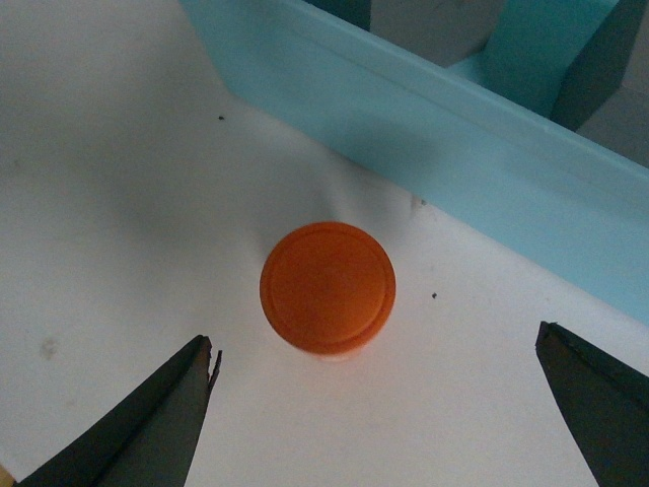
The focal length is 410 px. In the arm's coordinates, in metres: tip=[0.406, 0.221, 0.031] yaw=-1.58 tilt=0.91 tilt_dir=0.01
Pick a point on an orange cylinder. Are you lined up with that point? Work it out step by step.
Orange cylinder: pixel (328, 286)
Going straight down, the gripper lands at: (349, 357)
Error right in the picture ≈ -0.007 m
Error up in the picture ≈ 0.024 m
Picture right, in the arm's axes = (cos(yaw), sin(yaw)) = (cos(-1.58), sin(-1.58)) = (-0.009, -1.000)
Picture up, in the arm's axes = (-sin(yaw), cos(yaw)) = (1.000, -0.009)
Move = error right × picture right + error up × picture up = -0.007 × (-0.009, -1.000) + 0.024 × (1.000, -0.009) = (0.024, 0.007) m
Target = tip + move = (0.406, 0.221) + (0.024, 0.007) = (0.430, 0.228) m
Length of the move = √(0.024² + 0.007²) = 0.025 m
Lined up (within 0.02 m)? 0.025 ≥ 0.02, so no
